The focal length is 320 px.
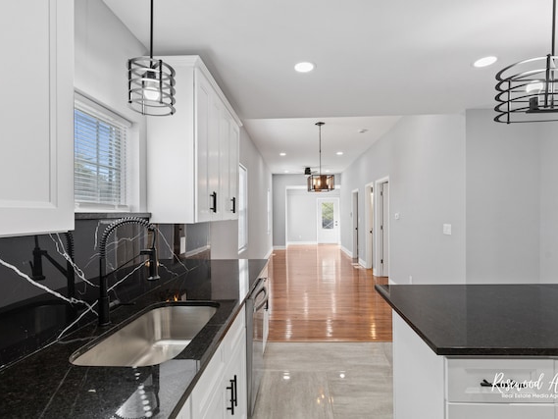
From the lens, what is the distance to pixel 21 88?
0.69 m

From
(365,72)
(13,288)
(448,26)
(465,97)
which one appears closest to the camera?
(13,288)

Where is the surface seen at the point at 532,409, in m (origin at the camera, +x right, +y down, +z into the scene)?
(0.92, 0.72, 1.12)

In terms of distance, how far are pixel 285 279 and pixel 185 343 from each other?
4.93 meters

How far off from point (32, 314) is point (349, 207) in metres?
9.58

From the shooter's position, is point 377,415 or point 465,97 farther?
point 465,97

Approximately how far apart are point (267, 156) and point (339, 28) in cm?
624

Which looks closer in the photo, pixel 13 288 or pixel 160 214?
pixel 13 288

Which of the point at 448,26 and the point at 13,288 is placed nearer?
the point at 13,288

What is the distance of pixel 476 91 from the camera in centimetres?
292

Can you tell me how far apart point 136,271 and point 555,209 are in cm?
392

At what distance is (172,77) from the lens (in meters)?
1.33

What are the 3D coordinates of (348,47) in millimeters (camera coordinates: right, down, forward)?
(475, -1099, 2144)

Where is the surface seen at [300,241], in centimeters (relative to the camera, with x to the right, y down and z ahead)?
(92, 137, 1334)

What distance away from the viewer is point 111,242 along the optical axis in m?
1.74

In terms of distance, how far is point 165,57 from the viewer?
204cm

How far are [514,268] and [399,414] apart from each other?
8.56ft

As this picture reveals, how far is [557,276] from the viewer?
3143mm

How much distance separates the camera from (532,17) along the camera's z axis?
5.85 ft

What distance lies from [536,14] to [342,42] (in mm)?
1085

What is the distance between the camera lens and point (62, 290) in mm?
1307

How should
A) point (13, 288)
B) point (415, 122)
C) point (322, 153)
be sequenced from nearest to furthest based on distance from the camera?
point (13, 288), point (415, 122), point (322, 153)

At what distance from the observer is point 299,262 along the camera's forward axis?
8.67 meters
